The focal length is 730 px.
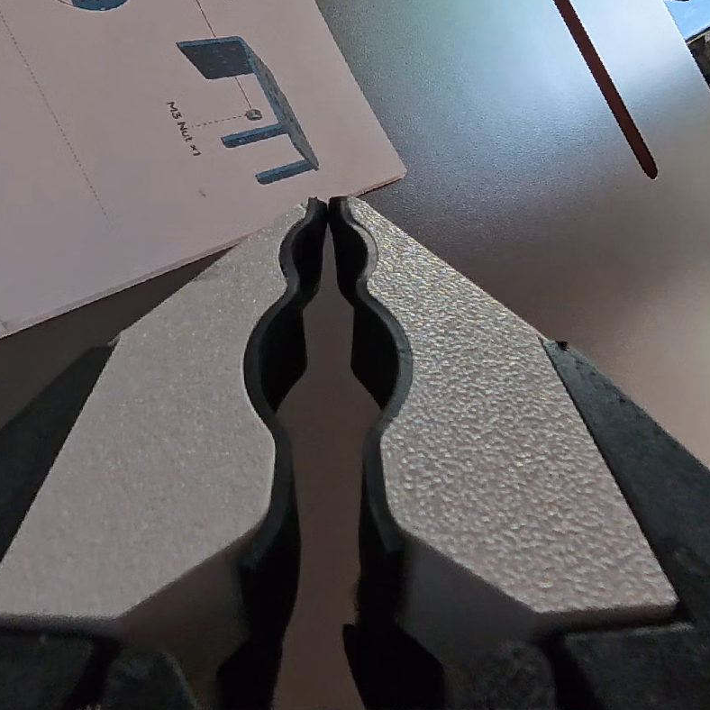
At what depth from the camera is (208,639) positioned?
7.4 centimetres

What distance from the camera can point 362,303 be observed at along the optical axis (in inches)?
4.10

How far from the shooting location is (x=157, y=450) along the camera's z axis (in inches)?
3.23

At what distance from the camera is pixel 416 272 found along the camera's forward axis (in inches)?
4.32
